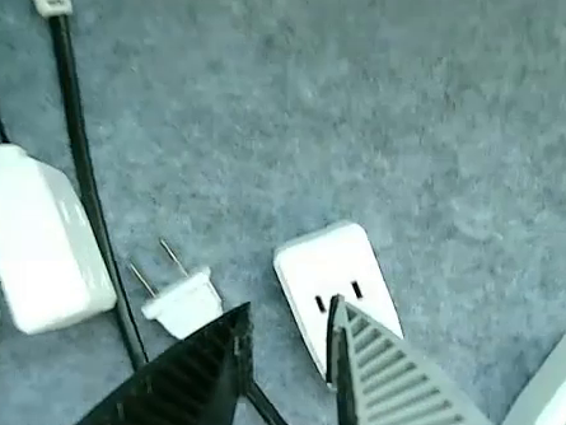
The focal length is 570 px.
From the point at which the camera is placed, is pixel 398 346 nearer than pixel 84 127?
Yes

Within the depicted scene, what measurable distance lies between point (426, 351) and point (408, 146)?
0.070 metres

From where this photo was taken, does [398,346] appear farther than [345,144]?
No

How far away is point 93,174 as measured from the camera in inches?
7.24

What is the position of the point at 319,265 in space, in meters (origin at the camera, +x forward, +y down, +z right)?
(0.171, 0.016, 0.011)

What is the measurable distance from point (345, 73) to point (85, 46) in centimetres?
8.1

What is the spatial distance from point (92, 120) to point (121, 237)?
0.038 meters

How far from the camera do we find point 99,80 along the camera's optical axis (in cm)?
18.2

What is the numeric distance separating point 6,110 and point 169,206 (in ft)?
0.190

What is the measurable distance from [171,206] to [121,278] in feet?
0.095

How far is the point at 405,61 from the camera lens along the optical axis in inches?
7.31

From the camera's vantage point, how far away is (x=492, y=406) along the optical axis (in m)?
0.198

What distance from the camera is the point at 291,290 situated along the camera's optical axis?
0.171 meters

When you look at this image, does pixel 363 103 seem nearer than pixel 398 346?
No

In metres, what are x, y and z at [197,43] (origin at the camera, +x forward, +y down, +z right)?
(0.183, -0.053, -0.027)

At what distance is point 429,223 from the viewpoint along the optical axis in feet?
0.625

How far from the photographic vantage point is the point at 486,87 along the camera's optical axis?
18.7cm

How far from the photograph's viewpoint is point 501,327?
0.640 ft

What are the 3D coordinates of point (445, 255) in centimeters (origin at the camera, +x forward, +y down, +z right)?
(19.2, 1.4, 5.5)

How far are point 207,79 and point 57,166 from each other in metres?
0.055

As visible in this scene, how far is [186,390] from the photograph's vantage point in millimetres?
103
